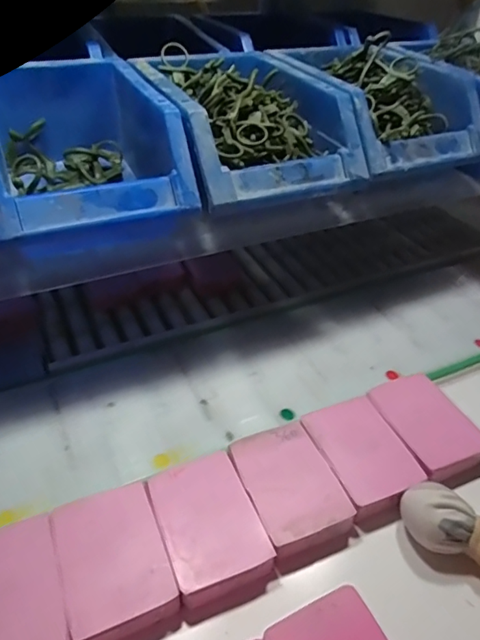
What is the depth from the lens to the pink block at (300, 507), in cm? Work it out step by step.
Opposite edges: (268, 430), (323, 556)
Actual size across the line of sight ~ 8.5 cm
Size in pixels = sqrt((323 - 268)**2 + (556 - 430)**2) = 137 px
Focal length ~ 490 px
Depth = focal length * actual size / size in pixels = 490 * 8.5 / 137 = 30.4 cm
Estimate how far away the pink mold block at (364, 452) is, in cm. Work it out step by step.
Opposite edges: (332, 405), (391, 508)
Actual size across the line of sight ~ 7.7 cm
Size in pixels = sqrt((391 - 332)**2 + (508 - 405)**2) = 119 px
Depth = focal length * actual size / size in pixels = 490 * 7.7 / 119 = 31.7 cm
